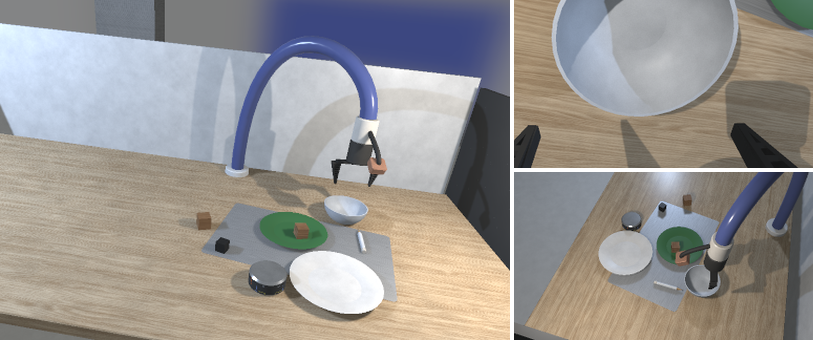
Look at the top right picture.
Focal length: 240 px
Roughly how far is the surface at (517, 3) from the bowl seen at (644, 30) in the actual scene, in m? I get 0.113 m.
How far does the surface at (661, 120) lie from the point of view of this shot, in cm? Looks like 28.7 cm.
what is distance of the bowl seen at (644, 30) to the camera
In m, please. Somewhere near 0.213 m.
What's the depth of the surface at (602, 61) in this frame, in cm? The surface at (602, 61) sits about 21.2 cm away.
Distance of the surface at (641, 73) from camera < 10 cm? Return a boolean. false
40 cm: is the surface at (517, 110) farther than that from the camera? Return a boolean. false
